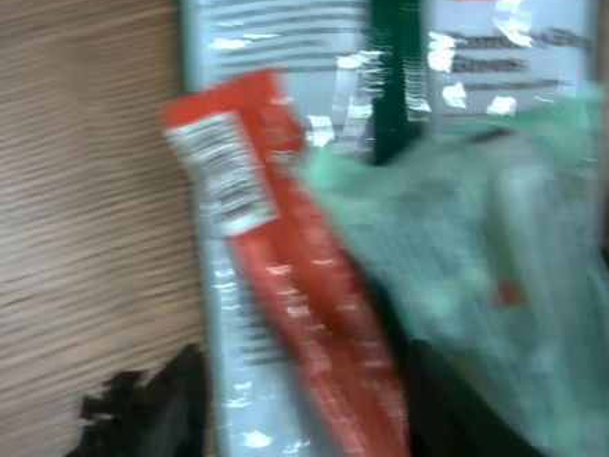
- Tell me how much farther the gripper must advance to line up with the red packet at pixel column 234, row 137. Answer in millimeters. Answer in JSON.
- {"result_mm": 40}
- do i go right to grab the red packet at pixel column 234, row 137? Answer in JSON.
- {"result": false}
